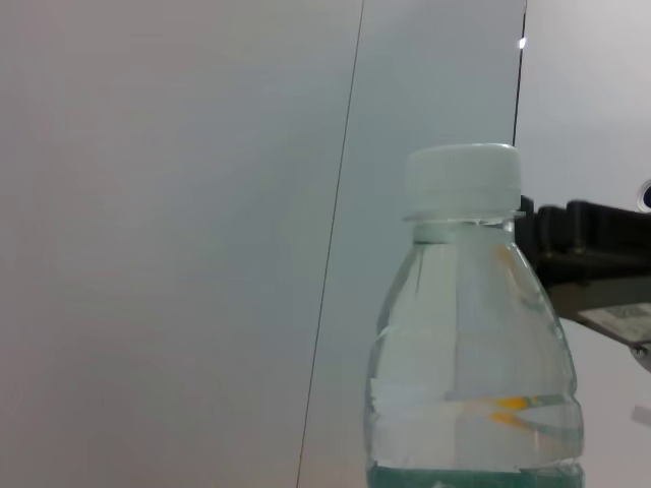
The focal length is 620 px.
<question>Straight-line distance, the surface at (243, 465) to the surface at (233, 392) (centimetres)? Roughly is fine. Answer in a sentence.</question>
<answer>The segment joining the surface at (243, 465) and the surface at (233, 392) has a length of 6 cm.</answer>
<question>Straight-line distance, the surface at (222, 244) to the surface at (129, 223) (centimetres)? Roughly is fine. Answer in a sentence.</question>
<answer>The segment joining the surface at (222, 244) and the surface at (129, 223) has a length of 9 cm.</answer>
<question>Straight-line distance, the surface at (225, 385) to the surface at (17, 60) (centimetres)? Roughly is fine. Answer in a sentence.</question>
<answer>The segment joining the surface at (225, 385) and the surface at (17, 60) has a length of 28 cm.</answer>
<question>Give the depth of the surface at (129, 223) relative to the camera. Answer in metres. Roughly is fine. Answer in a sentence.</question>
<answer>The estimated depth of the surface at (129, 223) from the camera is 0.45 m.</answer>
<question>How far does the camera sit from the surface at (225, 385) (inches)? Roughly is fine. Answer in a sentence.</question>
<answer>In this image, the depth of the surface at (225, 385) is roughly 20 in.</answer>
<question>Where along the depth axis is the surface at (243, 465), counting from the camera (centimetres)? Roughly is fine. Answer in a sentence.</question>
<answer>The camera is separated from the surface at (243, 465) by 53 cm.</answer>
